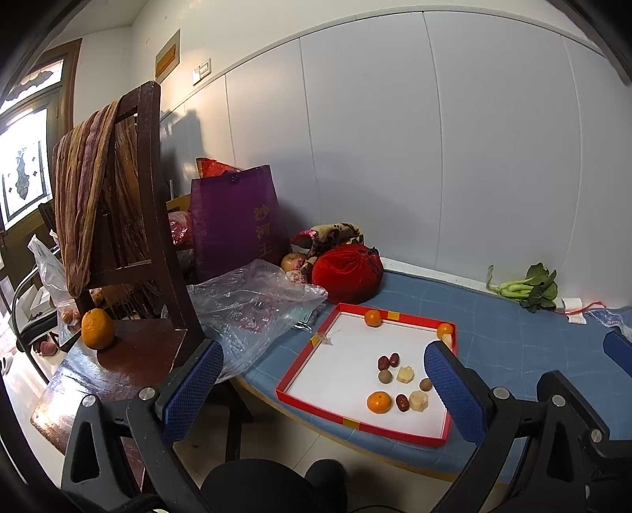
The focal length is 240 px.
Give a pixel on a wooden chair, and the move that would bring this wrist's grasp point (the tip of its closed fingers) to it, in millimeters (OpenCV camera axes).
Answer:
(155, 197), offset (-283, -160, 198)

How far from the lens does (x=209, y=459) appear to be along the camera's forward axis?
474 millimetres

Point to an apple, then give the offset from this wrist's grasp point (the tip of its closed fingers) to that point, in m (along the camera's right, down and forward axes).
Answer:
(293, 261), offset (-0.078, -0.063, 0.540)

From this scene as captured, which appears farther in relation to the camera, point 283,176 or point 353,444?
point 283,176

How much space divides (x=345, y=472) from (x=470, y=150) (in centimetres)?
87.4

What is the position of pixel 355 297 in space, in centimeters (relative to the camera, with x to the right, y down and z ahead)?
(7.7, 6.0, 55.5)

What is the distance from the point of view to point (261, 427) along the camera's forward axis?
2.067 feet

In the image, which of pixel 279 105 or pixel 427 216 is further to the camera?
pixel 279 105

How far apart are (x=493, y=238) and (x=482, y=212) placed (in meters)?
0.08

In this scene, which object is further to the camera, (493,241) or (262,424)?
(262,424)

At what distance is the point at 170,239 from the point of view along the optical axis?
1.233 ft

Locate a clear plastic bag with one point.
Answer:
(253, 304)

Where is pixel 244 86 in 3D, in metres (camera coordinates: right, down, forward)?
(-0.291, -0.692, 0.679)

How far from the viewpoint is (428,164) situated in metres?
0.53

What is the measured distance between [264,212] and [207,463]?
721 millimetres

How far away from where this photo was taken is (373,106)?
1.714 ft

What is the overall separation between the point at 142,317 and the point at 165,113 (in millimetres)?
1265

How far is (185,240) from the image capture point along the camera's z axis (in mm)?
650

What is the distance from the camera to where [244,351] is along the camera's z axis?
43.1 centimetres

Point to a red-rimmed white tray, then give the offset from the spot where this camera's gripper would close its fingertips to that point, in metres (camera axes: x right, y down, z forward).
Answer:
(395,428), offset (0.106, 0.192, 0.153)

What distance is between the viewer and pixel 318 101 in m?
0.59

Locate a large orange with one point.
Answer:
[98, 328]
